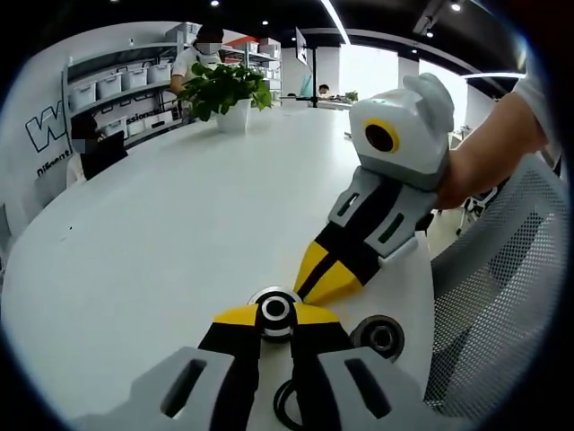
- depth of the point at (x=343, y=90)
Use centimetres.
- 390.4cm.
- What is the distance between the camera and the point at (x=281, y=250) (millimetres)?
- 196mm.
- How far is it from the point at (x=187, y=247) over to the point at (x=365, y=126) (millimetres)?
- 210mm.
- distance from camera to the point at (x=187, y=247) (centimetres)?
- 19.7cm.
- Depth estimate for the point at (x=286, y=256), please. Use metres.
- 0.189m.
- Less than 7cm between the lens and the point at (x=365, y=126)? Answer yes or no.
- No.
